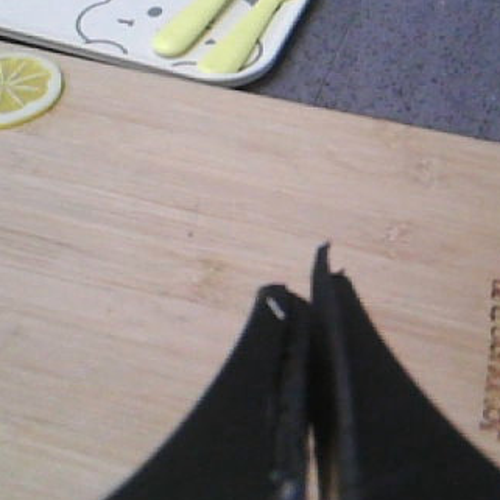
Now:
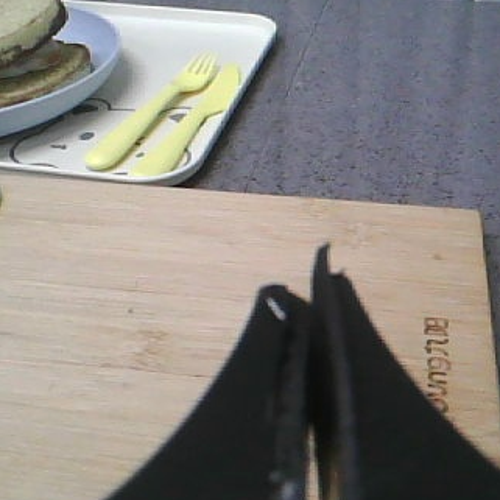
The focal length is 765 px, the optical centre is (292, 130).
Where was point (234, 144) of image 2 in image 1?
[309, 38]
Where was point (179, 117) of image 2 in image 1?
out of view
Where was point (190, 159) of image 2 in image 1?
[262, 55]
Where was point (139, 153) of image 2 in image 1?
[209, 39]
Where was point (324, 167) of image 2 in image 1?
[404, 77]
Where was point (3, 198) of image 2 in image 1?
[66, 86]
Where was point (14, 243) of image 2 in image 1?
[77, 140]
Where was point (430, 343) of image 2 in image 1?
[495, 310]
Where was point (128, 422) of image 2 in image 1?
[183, 362]
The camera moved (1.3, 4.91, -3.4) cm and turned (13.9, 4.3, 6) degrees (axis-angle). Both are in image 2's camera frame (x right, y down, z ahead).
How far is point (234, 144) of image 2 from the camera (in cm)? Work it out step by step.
In image 1: (309, 38)
Lens distortion: small
Corrected for the turn = (309, 38) rotated by (-13.9, -4.3, -6) degrees = (251, 226)
Shift in y = 226 - 144 = 82 px
Pixels from centre = 226 - 130 = 96 px
Depth = (focal length * move down - pixels from centre * move ahead) / shift = (765 * 4.91 - 96 * (-3.4)) / 82 = (3756.15 - (-326.4)) / 82 = 4082.55 / 82 = 49.8 cm
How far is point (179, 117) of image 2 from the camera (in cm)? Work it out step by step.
In image 1: out of view, so can't triangulate
Estimated depth ≈ 52.7 cm
